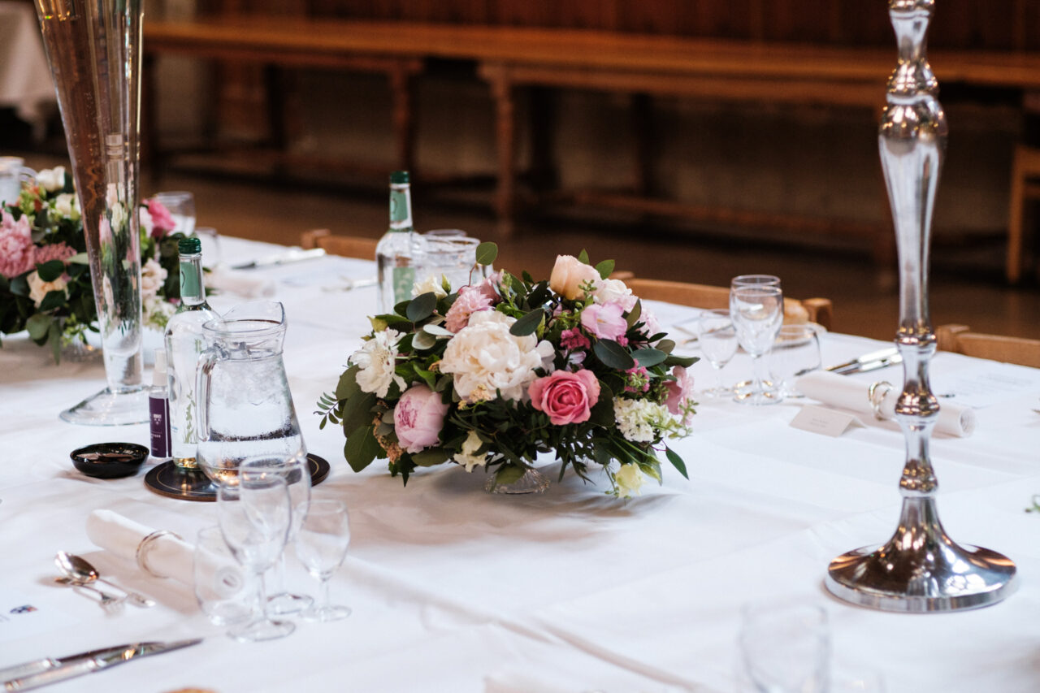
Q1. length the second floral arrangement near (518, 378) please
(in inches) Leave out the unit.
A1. 15.4

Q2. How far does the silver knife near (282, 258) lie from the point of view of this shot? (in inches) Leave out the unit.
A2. 144.0

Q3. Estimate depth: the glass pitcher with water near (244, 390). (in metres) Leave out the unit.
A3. 2.195

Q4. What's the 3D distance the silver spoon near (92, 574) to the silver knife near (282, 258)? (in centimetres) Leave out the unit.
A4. 167.5

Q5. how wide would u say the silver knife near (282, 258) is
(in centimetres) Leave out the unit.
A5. 1.9

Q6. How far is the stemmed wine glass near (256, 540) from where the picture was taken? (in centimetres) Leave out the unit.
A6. 183.4

